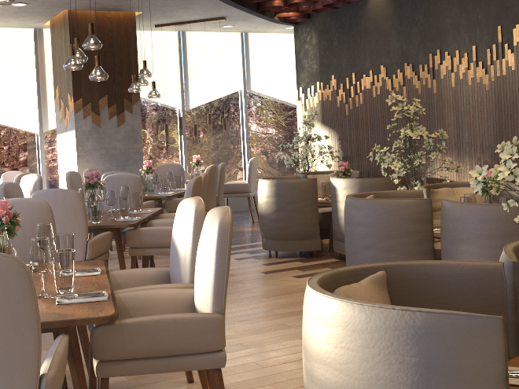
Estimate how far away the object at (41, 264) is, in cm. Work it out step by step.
Edge pixels: (38, 237), (42, 297)
Real size ≈ 24.9 cm
Size in pixels = √((42 - 38)² + (297 - 237)²) = 60 px
Focal length ≈ 700 px
Distance = focal length · real size / size in pixels = 700 · 24.9 / 60 = 290.5 cm
